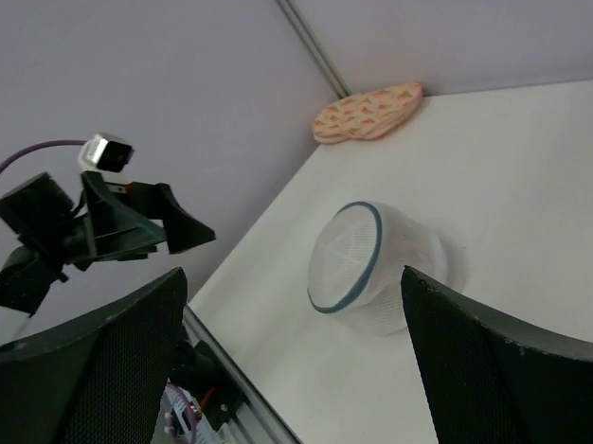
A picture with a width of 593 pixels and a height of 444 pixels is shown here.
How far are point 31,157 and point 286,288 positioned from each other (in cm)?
56.4

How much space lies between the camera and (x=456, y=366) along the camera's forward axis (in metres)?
0.096

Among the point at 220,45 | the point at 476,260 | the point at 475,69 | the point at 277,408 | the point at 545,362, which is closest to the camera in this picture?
the point at 545,362

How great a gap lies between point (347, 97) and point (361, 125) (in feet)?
0.777

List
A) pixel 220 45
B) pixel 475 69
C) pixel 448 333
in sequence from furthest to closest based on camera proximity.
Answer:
pixel 220 45 > pixel 475 69 > pixel 448 333

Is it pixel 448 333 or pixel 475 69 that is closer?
pixel 448 333

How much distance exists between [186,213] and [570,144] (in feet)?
1.785

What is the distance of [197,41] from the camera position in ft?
2.756

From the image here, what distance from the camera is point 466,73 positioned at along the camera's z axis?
75.8 centimetres

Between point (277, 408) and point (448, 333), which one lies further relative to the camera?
point (277, 408)

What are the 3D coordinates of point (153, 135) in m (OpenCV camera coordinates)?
(-0.321, -0.194, 0.831)

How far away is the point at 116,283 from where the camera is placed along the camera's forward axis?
857 mm

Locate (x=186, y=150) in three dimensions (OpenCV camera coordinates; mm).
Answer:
(-262, -169, 879)

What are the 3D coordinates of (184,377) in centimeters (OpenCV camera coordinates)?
(-18.3, 25.3, 60.1)

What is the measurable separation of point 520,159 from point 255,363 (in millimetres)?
534

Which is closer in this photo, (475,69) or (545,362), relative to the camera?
(545,362)

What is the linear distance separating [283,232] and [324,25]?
53.2 centimetres

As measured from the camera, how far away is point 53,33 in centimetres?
69.1

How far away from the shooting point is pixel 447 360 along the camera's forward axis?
102 mm

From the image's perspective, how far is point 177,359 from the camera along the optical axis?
0.584 meters

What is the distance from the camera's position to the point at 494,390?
0.255 feet

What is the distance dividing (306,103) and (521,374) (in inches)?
40.74

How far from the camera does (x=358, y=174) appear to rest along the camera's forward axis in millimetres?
795
